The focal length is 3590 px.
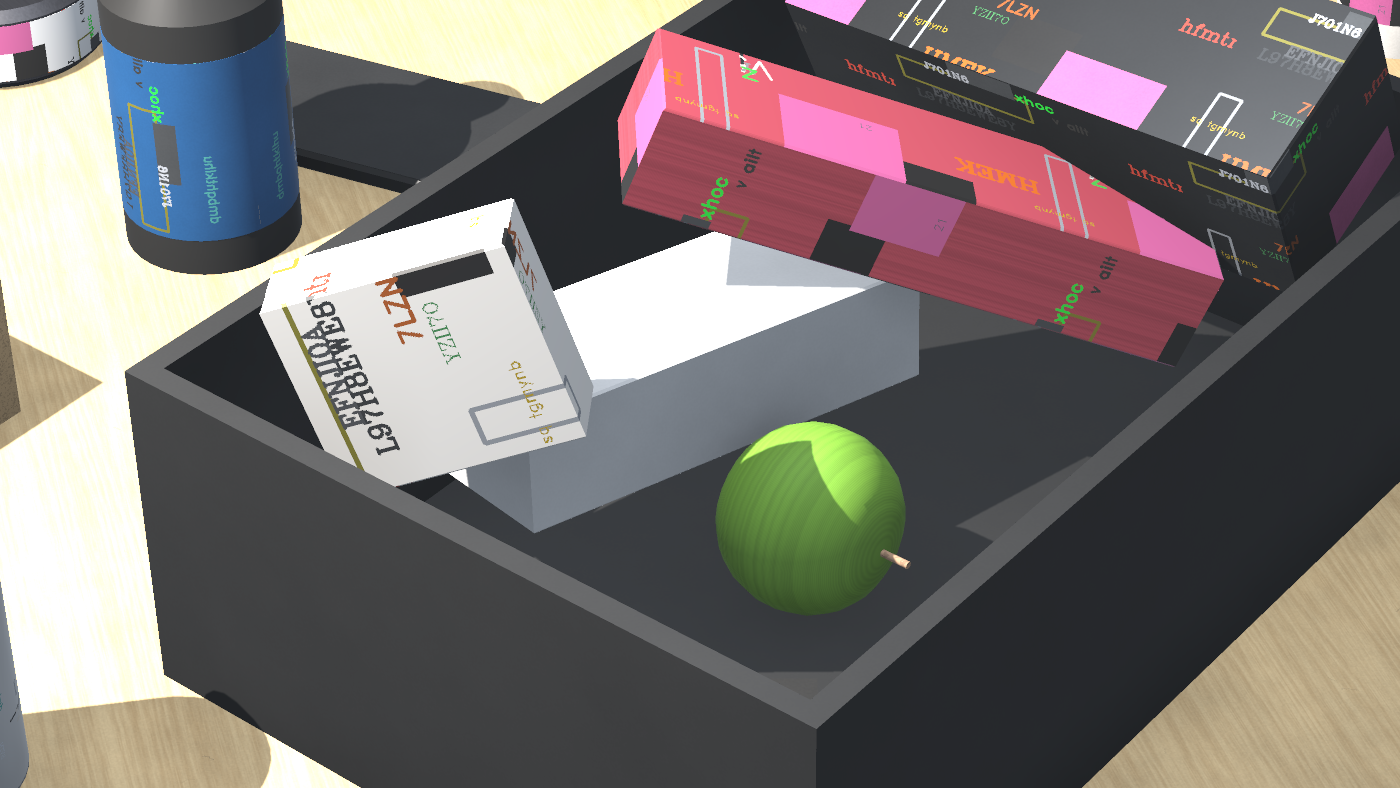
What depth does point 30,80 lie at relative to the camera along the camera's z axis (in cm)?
143.2

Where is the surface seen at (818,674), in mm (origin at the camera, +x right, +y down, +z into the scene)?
(38, 89, 1138)

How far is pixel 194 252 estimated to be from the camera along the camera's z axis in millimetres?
1321

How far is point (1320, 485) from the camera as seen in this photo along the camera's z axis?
1.16 meters

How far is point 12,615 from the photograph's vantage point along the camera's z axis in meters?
1.17

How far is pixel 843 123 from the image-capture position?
1149mm

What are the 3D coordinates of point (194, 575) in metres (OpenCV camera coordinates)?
(-0.156, 0.056, 1.104)

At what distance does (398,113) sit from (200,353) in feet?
1.08

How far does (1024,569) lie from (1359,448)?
214mm

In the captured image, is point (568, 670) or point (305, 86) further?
point (305, 86)

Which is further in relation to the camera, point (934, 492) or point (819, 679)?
point (934, 492)

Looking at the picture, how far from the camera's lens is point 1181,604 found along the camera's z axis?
1.11m

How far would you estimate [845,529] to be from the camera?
3.684ft

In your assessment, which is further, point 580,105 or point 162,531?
point 580,105

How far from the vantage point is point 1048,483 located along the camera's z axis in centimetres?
121.6

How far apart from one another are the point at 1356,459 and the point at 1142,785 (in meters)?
0.15

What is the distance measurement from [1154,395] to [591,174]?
8.39 inches
